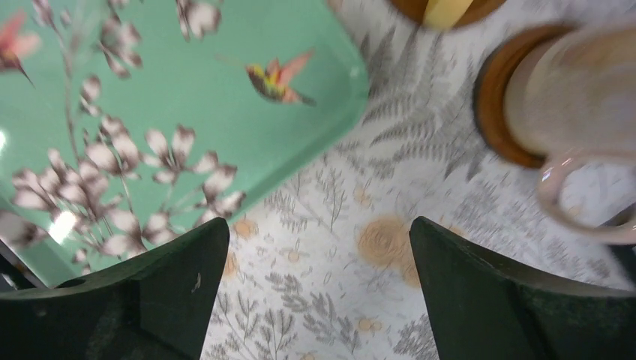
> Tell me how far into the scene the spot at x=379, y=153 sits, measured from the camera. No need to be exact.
26 cm
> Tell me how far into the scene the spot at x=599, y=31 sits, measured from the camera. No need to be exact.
18 cm
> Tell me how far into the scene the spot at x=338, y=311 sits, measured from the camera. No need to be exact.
29 cm
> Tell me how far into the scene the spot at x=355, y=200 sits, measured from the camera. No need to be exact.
27 cm
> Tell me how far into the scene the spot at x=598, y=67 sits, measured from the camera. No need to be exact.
16 cm
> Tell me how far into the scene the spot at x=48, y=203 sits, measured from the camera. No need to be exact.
26 cm
